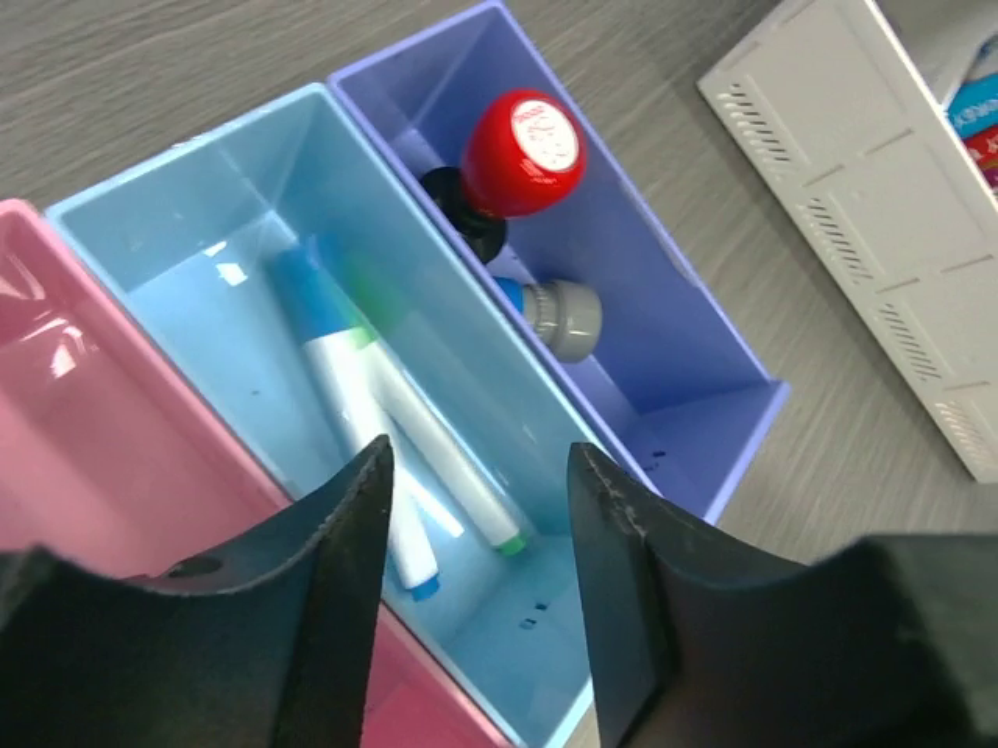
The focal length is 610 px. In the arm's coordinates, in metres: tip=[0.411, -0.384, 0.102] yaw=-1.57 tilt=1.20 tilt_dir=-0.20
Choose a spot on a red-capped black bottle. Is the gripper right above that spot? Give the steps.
Red-capped black bottle: pixel (523, 148)
Going straight down, the gripper lands at: (389, 482)
Error right in the picture ≈ 0.010 m
Error up in the picture ≈ 0.088 m
Picture right, in the arm's axes = (cos(yaw), sin(yaw)) = (cos(-1.57), sin(-1.57)) = (0.001, -1.000)
Picture up, in the arm's axes = (-sin(yaw), cos(yaw)) = (1.000, 0.001)
Move = error right · picture right + error up · picture up = 0.010 · (0.001, -1.000) + 0.088 · (1.000, 0.001) = (0.088, -0.010) m
Target = tip + move = (0.411, -0.384) + (0.088, -0.010) = (0.499, -0.394) m
Distance to move = √(0.088² + (-0.010)²) = 0.089 m
Lined up (within 0.02 m)? 0.089 ≥ 0.02, so no
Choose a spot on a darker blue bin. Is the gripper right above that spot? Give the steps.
Darker blue bin: pixel (702, 334)
Going straight down, the gripper lands at: (389, 482)
Error right in the picture ≈ 0.098 m
Error up in the picture ≈ 0.053 m
Picture right, in the arm's axes = (cos(yaw), sin(yaw)) = (cos(-1.57), sin(-1.57)) = (0.001, -1.000)
Picture up, in the arm's axes = (-sin(yaw), cos(yaw)) = (1.000, 0.001)
Move = error right · picture right + error up · picture up = 0.098 · (0.001, -1.000) + 0.053 · (1.000, 0.001) = (0.053, -0.098) m
Target = tip + move = (0.411, -0.384) + (0.053, -0.098) = (0.464, -0.482) m
Distance to move = √(0.053² + (-0.098)²) = 0.111 m
Lined up (within 0.02 m)? 0.111 ≥ 0.02, so no
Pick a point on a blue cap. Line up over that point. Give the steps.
Blue cap: pixel (315, 298)
Going straight down, the gripper lands at: (389, 482)
Error right in the picture ≈ -0.033 m
Error up in the picture ≈ 0.058 m
Picture right, in the arm's axes = (cos(yaw), sin(yaw)) = (cos(-1.57), sin(-1.57)) = (0.001, -1.000)
Picture up, in the arm's axes = (-sin(yaw), cos(yaw)) = (1.000, 0.001)
Move = error right · picture right + error up · picture up = -0.033 · (0.001, -1.000) + 0.058 · (1.000, 0.001) = (0.058, 0.033) m
Target = tip + move = (0.411, -0.384) + (0.058, 0.033) = (0.469, -0.351) m
Distance to move = √(0.058² + 0.033²) = 0.067 m
Lined up already (within 0.02 m)? 0.067 ≥ 0.02, so no
